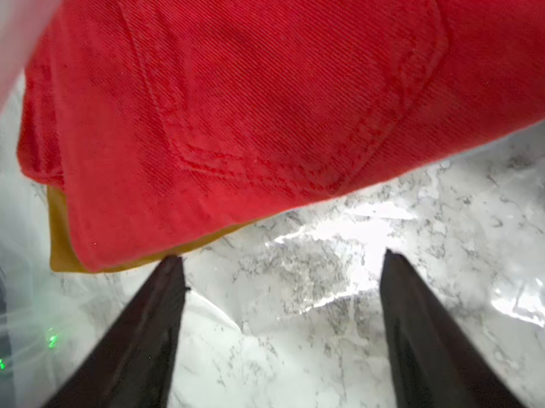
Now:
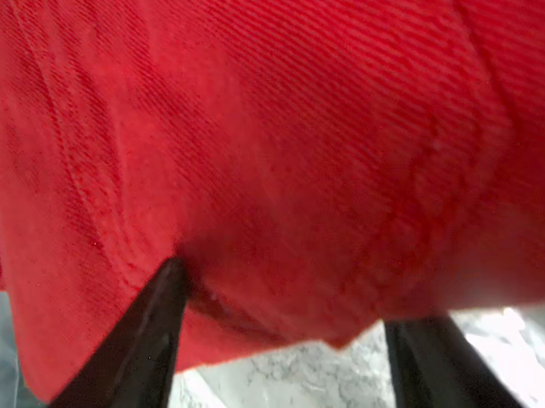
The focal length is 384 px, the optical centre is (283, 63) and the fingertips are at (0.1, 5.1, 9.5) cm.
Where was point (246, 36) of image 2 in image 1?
out of view
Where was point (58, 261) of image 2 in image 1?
[127, 145]
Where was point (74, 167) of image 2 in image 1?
[148, 78]
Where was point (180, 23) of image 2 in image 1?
out of view
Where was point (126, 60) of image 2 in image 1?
[202, 6]
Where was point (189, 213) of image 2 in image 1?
[246, 104]
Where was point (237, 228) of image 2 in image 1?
[280, 109]
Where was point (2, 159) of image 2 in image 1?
[76, 72]
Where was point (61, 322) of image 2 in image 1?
[123, 191]
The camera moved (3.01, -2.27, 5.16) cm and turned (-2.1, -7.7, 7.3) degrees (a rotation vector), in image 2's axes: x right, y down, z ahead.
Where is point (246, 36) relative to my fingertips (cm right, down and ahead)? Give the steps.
Same point in image 1: out of view, so can't triangulate
Depth by eye ≈ 7.7 cm
Right of the camera = (x − centre x) × depth / focal length = (246 − 283) × 7.7 / 384 = -0.7 cm
Down from the camera = (y − centre y) × depth / focal length = (36 − 63) × 7.7 / 384 = -0.5 cm
From the fingertips = (right, down, depth) − fingertips = (-0.7, -0.5, 7.7) − (0.1, 5.1, 9.5) = (-0.8, -5.6, -1.8) cm
Is that point where the fingertips would close? no
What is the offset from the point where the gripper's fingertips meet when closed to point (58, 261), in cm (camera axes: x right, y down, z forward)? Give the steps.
Same point in image 1: (127, 145)
Lens distortion: small
With the camera's turn undone = (127, 145) rotated by (2.1, 7.7, -7.3) degrees = (195, 142)
Disparity in x = 195 − 58 = 137 px
Pixels from centre = 195 − 283 = -88 px
Depth = (focal length × move right − pixels from centre × move ahead) / disparity = (384 × 3.01 − (-88) × 5.16) / 137 = (1155.84 − (-454.08)) / 137 = 1609.92 / 137 = 11.8 cm
Right of the camera ≈ -6.9 cm
Down from the camera ≈ 5.7 cm
From the fingertips = (right, down, depth) − fingertips = (-6.9, 5.7, 11.8) − (0.1, 5.1, 9.5) = (-7.0, 0.6, 2.3) cm
Is that point where the fingertips would close? no
